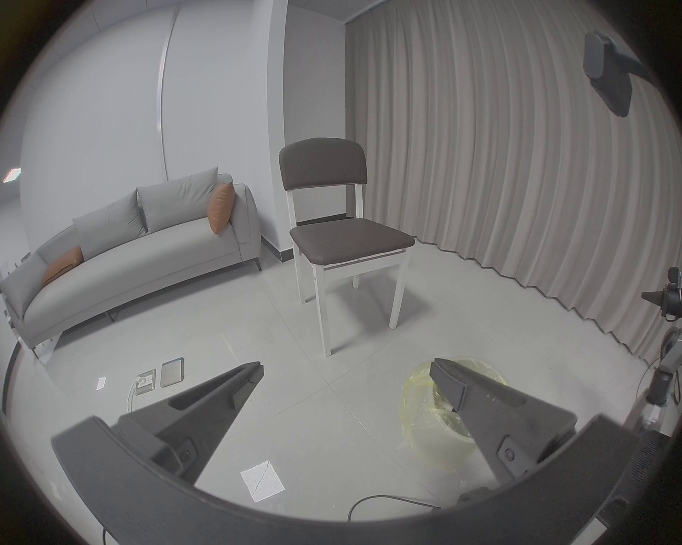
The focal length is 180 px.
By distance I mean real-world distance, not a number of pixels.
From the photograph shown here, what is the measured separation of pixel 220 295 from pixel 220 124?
1521mm

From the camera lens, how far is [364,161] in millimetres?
767

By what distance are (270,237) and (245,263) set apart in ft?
1.014

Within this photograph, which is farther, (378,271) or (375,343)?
(378,271)

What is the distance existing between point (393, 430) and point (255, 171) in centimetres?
176.1

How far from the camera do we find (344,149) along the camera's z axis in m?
0.709

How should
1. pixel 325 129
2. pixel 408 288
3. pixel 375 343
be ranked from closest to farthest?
pixel 375 343
pixel 408 288
pixel 325 129

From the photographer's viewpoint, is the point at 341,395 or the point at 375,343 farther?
the point at 375,343

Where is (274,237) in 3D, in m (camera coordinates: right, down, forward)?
(-0.537, -0.298, 1.427)

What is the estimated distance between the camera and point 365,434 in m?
0.450

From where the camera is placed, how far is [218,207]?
0.884 m

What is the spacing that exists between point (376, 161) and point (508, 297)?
1815mm

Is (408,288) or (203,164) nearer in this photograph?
(408,288)

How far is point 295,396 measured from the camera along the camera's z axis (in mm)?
558

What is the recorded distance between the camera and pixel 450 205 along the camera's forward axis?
137.9 cm

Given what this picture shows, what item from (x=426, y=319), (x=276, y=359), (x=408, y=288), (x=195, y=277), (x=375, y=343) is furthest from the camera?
(x=195, y=277)

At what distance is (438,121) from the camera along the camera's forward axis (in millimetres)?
1159

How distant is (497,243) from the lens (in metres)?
1.185

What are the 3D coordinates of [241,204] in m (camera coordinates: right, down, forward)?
(-0.614, -0.433, 1.021)

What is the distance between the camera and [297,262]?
0.875 m

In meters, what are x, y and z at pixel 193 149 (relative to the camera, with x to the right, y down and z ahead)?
(-1.309, -1.107, 1.160)

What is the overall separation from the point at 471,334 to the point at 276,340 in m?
0.925

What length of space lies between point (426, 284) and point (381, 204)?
1215mm
